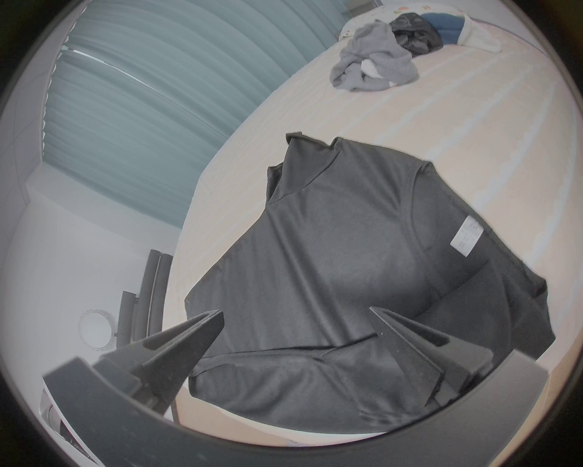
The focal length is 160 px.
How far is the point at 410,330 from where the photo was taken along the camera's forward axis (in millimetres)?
56

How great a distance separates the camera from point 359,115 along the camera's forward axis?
0.764 feet

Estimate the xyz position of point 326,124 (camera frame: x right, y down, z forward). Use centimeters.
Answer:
(7.4, -23.0, 28.6)

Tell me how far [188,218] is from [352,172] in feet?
3.298

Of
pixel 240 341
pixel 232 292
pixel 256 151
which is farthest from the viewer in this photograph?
pixel 256 151

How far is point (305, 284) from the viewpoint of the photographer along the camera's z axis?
186 millimetres

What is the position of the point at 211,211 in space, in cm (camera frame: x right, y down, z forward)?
(-30.4, -8.5, 56.1)

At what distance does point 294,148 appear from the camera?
25.6 cm

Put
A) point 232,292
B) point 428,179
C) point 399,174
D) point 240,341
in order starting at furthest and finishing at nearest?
point 232,292, point 240,341, point 399,174, point 428,179

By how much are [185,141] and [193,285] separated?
1.502 m

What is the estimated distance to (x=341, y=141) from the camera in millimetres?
221

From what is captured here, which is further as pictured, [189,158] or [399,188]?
[189,158]

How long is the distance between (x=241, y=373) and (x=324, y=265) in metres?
0.216

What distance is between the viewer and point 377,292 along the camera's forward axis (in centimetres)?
13.5

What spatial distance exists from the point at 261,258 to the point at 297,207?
0.337 feet

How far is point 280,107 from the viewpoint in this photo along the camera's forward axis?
54.9cm

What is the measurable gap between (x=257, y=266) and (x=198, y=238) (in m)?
0.424

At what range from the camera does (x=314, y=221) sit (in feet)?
0.708

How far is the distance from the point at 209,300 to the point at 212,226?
25.4 centimetres

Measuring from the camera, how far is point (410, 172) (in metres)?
0.142

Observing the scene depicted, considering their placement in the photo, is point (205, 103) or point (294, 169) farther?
point (205, 103)

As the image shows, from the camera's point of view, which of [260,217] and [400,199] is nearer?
[400,199]

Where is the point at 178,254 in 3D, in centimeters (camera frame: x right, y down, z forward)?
(-61.5, 11.5, 74.1)
